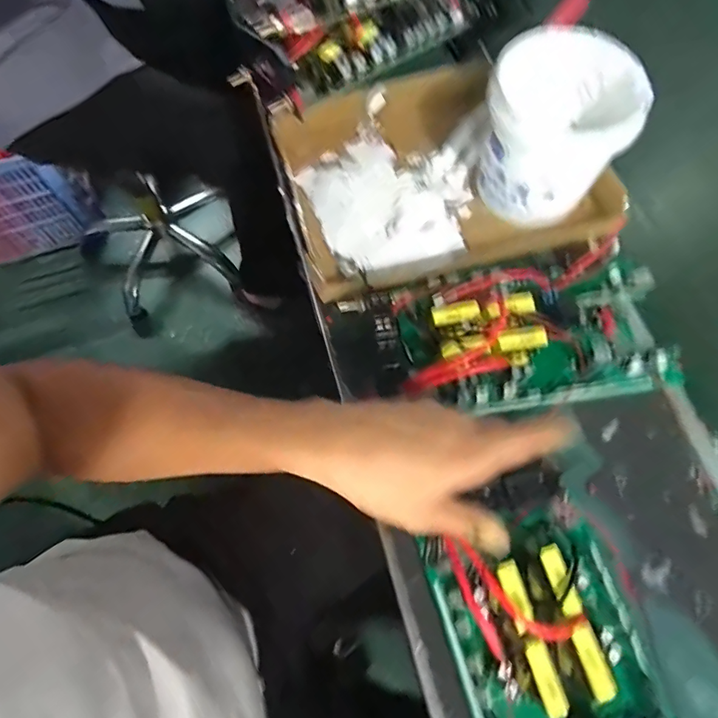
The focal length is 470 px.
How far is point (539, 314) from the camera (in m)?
0.38
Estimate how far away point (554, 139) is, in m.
0.38
